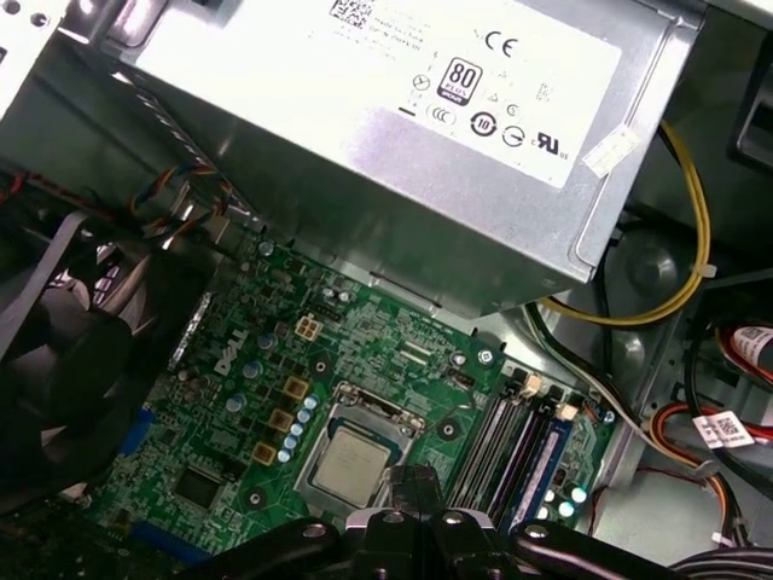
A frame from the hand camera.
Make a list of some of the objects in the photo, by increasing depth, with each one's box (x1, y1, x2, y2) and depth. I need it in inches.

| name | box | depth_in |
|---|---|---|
| black cooling fan | [0, 213, 207, 514] | 6.0 |
| silver cpu processor | [293, 382, 425, 518] | 9.7 |
| green motherboard | [85, 231, 614, 555] | 9.8 |

